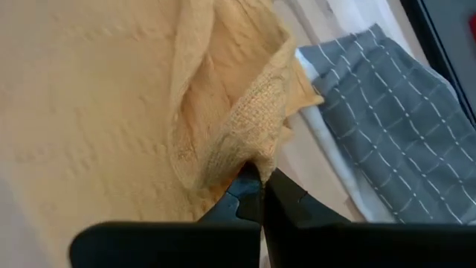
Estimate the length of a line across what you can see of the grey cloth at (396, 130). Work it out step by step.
True span ≈ 17.1 cm
Opposite edges: (331, 167), (456, 97)
Apparent span = sqrt((456 - 331)^2 + (167 - 97)^2) = 143 px
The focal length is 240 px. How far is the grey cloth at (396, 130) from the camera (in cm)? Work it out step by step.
Distance = focal length * true span / apparent span = 240 * 17.1 / 143 = 28.7 cm
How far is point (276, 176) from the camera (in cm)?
8.8
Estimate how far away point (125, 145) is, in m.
0.203
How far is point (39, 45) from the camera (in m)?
0.183
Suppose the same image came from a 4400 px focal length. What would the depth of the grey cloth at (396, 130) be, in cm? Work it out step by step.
Distance = focal length * true span / apparent span = 4400 * 17.1 / 143 = 526.2 cm
